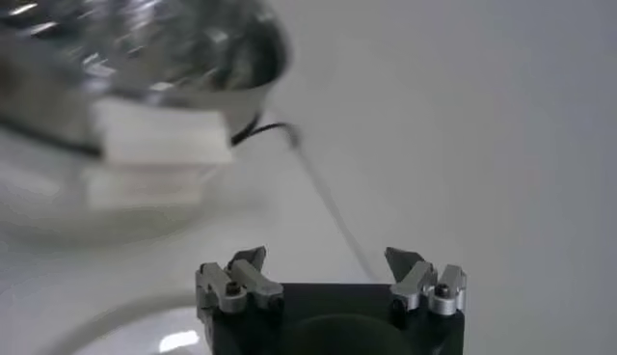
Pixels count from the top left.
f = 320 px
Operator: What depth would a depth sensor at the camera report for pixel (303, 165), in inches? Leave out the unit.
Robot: 18.8
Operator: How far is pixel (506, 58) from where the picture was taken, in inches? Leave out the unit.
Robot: 14.5
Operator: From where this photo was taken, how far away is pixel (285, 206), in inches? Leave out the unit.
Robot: 16.8
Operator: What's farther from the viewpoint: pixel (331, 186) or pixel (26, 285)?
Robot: pixel (331, 186)
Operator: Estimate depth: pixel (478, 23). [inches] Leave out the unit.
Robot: 15.7
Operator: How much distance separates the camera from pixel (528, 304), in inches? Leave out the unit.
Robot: 13.5
